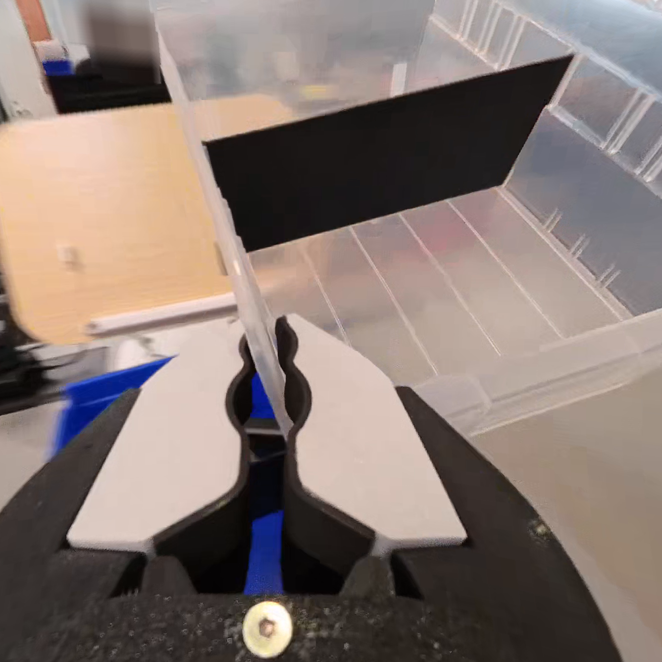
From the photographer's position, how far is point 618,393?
491 millimetres

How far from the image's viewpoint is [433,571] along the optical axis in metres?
0.060

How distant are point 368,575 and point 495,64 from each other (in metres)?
0.314

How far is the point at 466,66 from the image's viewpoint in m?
0.299

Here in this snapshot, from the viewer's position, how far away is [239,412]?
3.72 inches

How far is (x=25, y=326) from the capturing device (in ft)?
1.241

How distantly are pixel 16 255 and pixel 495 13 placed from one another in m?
0.453

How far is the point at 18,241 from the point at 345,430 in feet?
1.497

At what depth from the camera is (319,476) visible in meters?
0.072

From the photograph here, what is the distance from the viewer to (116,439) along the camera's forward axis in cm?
7.4

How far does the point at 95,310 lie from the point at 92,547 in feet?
1.355

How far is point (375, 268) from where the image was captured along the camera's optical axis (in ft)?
0.820

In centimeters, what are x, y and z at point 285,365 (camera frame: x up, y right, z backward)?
(-1.1, -1.5, -12.2)

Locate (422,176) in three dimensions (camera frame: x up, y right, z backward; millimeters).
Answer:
(90, 51, -251)

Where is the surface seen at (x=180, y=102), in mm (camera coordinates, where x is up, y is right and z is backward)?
(103, -70, -179)

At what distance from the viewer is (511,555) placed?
0.064 meters
